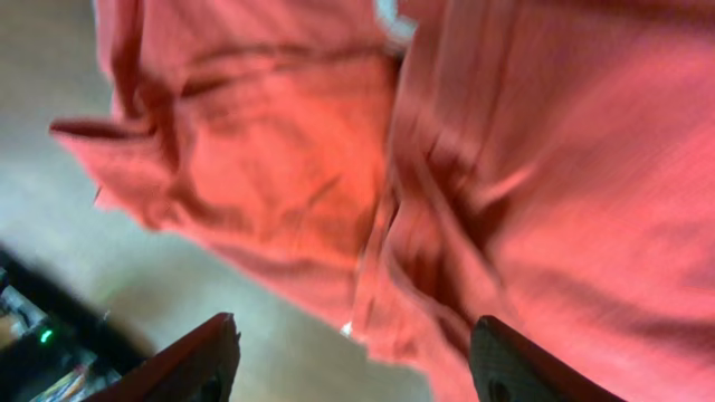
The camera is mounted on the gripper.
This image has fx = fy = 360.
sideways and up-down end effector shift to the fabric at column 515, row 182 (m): right by 0.049 / up by 0.030
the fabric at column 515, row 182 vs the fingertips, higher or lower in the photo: higher
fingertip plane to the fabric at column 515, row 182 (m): 0.032
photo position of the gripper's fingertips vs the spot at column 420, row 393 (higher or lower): higher
